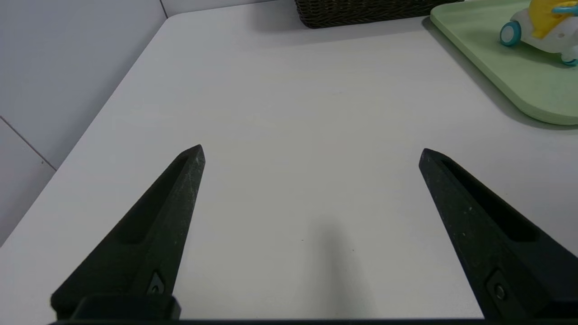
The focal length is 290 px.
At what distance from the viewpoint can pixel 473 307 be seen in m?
0.157

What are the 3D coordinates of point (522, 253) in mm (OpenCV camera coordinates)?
(57, 22, 70)

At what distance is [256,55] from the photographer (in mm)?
401

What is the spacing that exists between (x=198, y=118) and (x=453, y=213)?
0.272 metres

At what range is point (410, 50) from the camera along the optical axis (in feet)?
1.180

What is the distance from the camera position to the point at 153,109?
33.6cm

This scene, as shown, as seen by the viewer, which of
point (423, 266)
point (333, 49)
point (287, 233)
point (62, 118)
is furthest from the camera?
point (333, 49)

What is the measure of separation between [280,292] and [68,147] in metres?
0.290

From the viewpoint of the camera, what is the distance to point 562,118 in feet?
0.764

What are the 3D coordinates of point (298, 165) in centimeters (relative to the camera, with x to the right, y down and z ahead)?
(0.9, 0.1, 24.6)

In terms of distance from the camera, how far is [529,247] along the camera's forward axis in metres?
0.072

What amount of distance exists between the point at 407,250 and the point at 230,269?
0.374 feet

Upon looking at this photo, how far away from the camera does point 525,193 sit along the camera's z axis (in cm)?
20.1

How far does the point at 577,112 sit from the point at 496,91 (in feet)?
0.203

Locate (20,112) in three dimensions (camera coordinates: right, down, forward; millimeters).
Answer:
(-245, -48, 263)

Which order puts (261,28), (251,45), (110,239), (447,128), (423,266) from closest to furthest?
(110,239), (423,266), (447,128), (251,45), (261,28)

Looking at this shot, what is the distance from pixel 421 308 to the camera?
0.523ft

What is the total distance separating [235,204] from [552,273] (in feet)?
0.622

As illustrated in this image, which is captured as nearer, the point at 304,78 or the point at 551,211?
the point at 551,211

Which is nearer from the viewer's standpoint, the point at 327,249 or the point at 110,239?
the point at 110,239

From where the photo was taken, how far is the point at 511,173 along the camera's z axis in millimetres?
214

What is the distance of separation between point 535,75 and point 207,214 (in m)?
0.343

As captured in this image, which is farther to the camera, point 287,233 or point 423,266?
point 287,233
